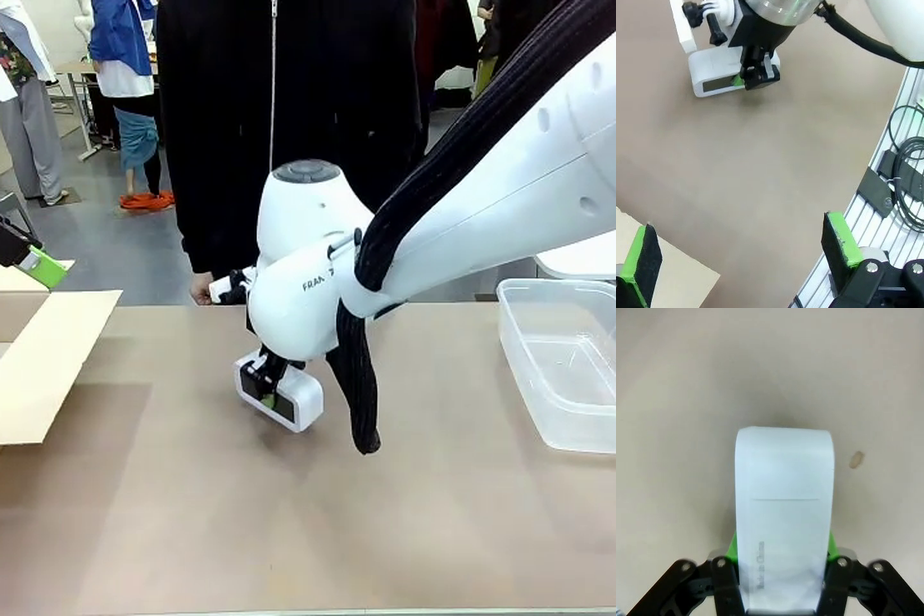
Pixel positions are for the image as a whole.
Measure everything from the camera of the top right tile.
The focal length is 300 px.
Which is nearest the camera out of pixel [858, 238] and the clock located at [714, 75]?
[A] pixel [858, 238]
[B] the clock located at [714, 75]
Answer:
[B]
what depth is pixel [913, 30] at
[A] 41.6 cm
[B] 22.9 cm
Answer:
[B]
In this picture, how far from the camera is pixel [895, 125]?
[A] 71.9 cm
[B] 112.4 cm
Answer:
[A]
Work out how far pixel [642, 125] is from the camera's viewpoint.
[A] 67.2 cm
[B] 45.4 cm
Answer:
[B]
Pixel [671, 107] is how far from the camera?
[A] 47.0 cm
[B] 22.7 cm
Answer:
[A]
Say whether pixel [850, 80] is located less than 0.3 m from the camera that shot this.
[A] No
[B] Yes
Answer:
[A]
